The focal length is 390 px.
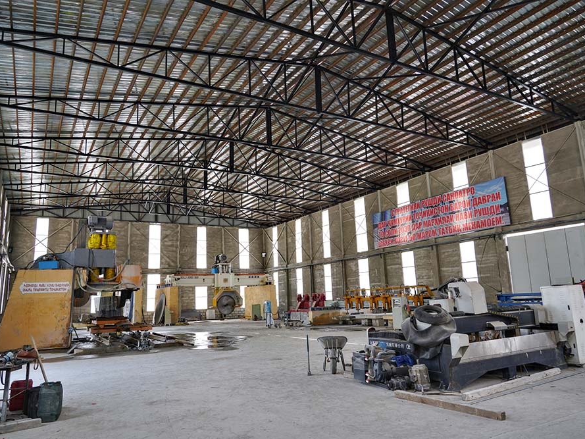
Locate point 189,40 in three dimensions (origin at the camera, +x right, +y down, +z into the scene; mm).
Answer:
(-3617, -6308, 13868)

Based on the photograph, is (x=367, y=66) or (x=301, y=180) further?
(x=301, y=180)

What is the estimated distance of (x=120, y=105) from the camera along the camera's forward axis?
17.9 meters

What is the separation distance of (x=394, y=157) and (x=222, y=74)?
1285cm

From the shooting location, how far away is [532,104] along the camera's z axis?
54.1 feet

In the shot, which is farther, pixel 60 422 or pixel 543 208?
pixel 543 208

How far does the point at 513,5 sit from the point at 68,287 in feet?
54.6

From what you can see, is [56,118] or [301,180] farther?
[301,180]

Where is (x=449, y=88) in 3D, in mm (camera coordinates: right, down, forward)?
(6883, -5753, 17237)

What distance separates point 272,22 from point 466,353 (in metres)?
9.88

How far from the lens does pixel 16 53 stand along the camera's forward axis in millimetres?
13651

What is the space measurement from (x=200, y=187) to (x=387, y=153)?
12.9 m

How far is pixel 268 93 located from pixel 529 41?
1011cm

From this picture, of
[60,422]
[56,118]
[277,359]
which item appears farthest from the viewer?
[56,118]

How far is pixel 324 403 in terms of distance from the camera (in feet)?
20.5

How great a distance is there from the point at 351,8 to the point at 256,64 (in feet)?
15.7

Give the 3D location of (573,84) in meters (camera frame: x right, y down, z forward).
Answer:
(11.81, -5.67, 16.47)

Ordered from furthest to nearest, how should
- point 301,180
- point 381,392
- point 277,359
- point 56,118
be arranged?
point 301,180 → point 56,118 → point 277,359 → point 381,392

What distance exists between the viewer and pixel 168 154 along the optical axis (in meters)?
24.4

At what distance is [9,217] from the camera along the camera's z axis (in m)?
30.5

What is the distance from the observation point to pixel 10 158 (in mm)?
22601

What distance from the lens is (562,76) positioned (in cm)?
1598

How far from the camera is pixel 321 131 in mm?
21775
